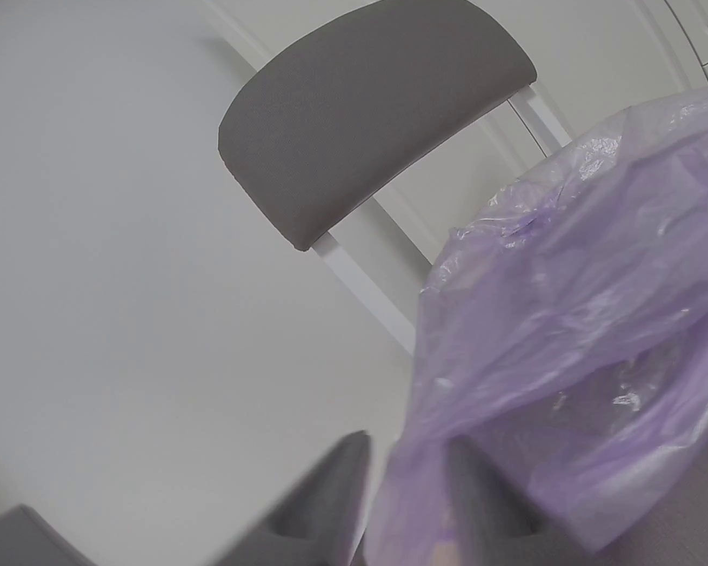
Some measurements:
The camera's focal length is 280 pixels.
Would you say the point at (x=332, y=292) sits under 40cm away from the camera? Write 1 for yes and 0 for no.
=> 0
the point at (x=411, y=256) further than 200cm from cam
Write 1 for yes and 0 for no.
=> 0
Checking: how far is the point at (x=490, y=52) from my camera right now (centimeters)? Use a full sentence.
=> Relative to the camera, the point at (x=490, y=52) sits at a depth of 26.0cm.
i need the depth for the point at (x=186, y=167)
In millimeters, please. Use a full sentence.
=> The point at (x=186, y=167) sits 594mm from the camera.
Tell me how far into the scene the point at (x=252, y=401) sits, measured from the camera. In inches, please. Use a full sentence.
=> The point at (x=252, y=401) lies at roughly 21.8in from the camera.
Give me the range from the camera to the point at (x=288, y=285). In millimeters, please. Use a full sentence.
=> The z-distance from the camera to the point at (x=288, y=285) is 724mm.
